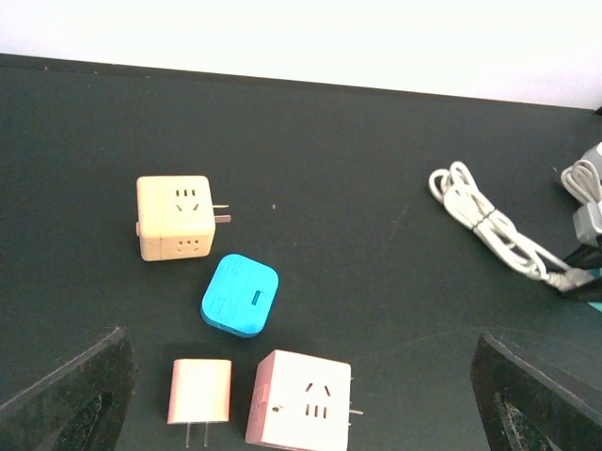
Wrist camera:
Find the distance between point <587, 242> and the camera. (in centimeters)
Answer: Around 40.1cm
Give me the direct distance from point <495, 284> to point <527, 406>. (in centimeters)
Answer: Around 41.7cm
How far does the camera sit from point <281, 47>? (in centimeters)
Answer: Around 50.2cm
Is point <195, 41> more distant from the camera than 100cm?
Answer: No
